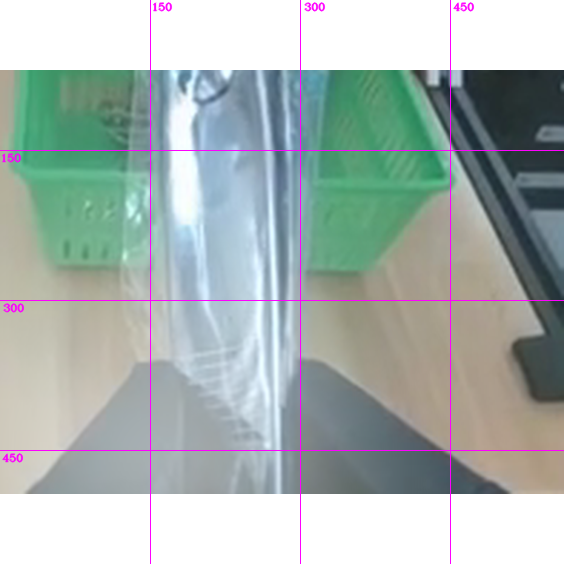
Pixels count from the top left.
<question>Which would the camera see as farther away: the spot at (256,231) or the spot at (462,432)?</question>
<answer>The spot at (462,432)</answer>
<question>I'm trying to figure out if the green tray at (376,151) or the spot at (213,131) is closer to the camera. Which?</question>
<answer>The spot at (213,131)</answer>
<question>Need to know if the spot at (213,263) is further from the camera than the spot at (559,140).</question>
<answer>No</answer>
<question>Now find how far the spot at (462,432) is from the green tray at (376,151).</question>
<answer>116 mm</answer>
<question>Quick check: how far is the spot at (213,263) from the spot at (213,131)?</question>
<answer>18 mm</answer>
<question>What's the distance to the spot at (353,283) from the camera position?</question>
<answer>367 mm</answer>
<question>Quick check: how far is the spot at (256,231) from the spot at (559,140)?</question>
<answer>579 mm</answer>
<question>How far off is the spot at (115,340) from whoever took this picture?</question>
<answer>325 mm</answer>
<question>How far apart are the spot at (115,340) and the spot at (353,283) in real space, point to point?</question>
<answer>98 mm</answer>
